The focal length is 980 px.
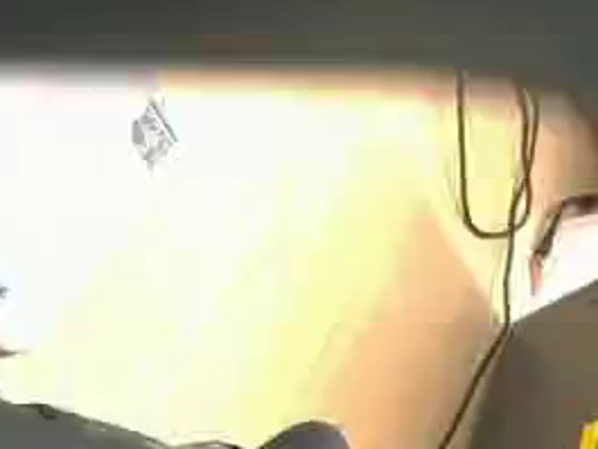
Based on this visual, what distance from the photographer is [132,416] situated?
1.271 feet

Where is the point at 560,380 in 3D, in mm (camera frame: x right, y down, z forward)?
(157, 94, 567)

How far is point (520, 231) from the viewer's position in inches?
29.60

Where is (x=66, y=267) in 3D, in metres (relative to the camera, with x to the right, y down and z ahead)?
(-0.077, 0.015, 0.353)

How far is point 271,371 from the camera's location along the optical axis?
46.7 cm

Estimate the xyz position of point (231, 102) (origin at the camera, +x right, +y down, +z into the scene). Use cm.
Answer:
(-2.9, -5.7, 47.4)

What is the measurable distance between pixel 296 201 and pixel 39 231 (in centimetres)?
18.6

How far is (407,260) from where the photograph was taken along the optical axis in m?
0.595

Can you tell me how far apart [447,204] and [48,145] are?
35.7 cm

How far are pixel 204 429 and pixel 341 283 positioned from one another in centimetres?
13.8

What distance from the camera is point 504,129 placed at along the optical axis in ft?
2.510

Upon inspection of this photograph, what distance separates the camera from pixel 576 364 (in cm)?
56.8

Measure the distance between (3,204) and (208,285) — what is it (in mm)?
125

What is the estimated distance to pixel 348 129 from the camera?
0.566 metres

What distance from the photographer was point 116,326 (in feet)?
1.272

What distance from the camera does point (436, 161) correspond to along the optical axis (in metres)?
0.657
